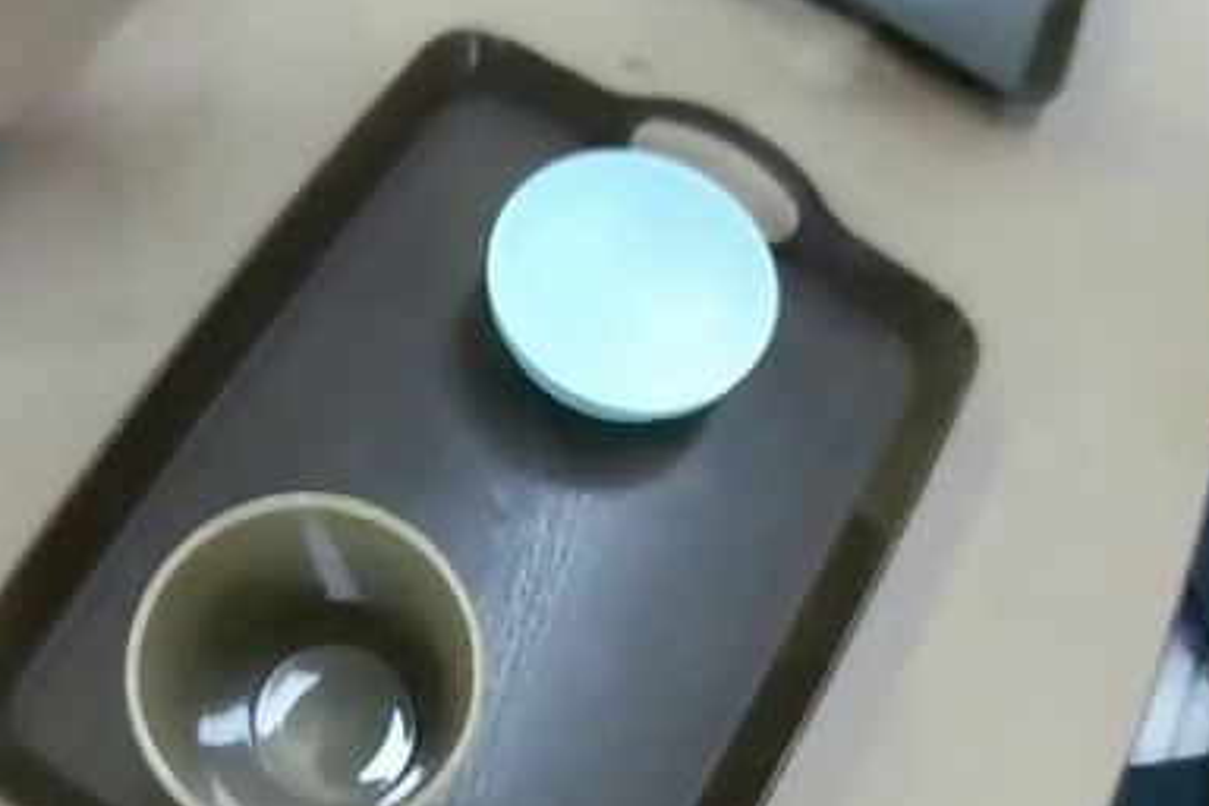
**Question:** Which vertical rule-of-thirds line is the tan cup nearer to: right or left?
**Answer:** left

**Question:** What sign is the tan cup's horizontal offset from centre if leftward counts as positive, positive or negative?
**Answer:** positive

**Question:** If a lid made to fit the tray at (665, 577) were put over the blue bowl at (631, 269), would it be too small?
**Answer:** no

